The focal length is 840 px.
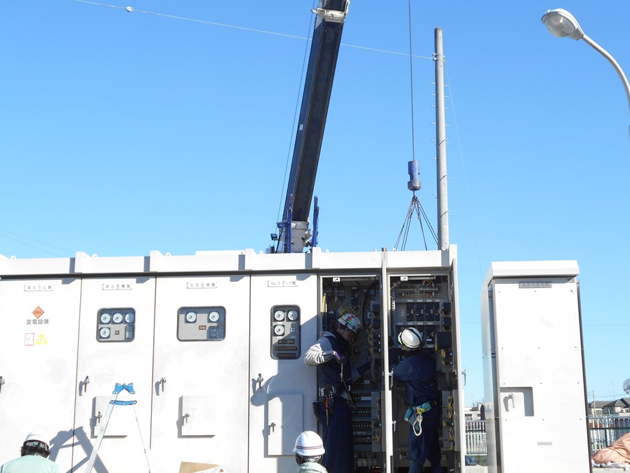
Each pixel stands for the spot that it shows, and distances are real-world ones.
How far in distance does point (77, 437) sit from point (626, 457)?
853 cm

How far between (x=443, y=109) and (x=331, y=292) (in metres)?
7.69

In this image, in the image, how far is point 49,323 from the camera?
39.7 ft

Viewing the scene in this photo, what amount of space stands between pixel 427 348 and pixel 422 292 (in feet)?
2.87

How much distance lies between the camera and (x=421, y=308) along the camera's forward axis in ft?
39.4

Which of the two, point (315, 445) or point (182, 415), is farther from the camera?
point (182, 415)

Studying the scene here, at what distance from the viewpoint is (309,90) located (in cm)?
1675

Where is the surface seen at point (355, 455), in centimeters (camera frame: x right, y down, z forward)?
(58, 308, 1183)

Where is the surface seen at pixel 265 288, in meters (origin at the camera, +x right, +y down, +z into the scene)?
(-0.69, 0.73, 11.85)

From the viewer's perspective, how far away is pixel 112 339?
470 inches

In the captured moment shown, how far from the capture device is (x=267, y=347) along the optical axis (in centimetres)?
1168

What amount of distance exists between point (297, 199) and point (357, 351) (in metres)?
6.88

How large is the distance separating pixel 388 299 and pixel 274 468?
2.76 meters

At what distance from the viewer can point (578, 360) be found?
1094 centimetres

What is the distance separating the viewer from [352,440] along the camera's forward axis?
1136 centimetres

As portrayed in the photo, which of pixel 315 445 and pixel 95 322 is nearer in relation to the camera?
pixel 315 445

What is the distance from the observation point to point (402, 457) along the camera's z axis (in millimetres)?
12048

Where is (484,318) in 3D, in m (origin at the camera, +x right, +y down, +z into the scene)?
(2.40, 1.15, 11.80)

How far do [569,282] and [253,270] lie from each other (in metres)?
4.33

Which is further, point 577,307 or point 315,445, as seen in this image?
point 577,307

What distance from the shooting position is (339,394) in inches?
444
